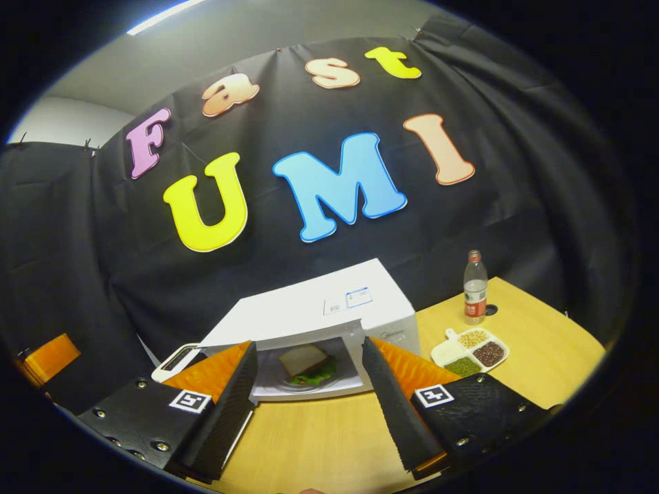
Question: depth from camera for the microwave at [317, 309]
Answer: 401 millimetres

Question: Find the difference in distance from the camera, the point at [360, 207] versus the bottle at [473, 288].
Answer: 173 millimetres

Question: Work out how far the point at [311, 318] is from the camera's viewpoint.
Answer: 367 millimetres

